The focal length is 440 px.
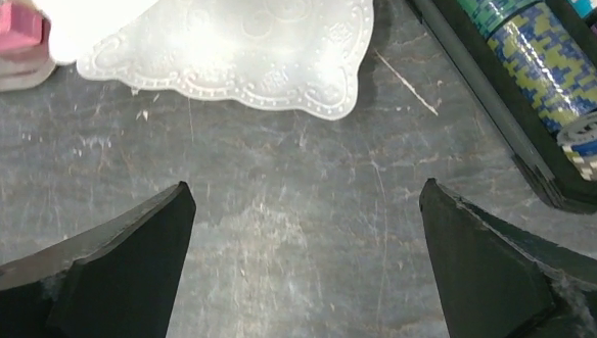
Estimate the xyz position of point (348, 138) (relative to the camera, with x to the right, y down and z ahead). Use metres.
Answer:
(0.037, -0.023, 0.330)

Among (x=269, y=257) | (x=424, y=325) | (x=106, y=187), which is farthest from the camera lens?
(x=106, y=187)

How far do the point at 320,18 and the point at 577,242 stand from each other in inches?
9.33

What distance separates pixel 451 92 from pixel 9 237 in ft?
1.319

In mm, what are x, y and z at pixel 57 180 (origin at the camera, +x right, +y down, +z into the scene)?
(-215, 10, 401)

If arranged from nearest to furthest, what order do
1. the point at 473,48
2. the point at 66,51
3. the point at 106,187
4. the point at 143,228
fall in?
1. the point at 143,228
2. the point at 66,51
3. the point at 473,48
4. the point at 106,187

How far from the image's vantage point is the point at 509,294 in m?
0.084

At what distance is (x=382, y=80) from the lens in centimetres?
32.7

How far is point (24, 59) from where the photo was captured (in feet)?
1.393

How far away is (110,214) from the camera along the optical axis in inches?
15.03

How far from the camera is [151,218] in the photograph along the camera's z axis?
112mm

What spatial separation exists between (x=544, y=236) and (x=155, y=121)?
310mm

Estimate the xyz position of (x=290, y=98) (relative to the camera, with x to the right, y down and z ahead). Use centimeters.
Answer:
(-0.5, -5.3, 32.7)

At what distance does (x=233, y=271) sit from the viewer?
34.6 centimetres

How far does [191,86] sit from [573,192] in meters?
0.274

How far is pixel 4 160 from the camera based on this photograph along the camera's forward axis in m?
0.420

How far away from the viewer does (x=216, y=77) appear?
0.354m

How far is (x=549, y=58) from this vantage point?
0.768 ft

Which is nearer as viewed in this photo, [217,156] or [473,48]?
[473,48]

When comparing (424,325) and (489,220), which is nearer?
(489,220)

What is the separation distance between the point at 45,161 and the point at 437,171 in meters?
0.342

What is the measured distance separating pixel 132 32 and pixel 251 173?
0.170m

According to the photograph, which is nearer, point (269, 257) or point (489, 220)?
point (489, 220)
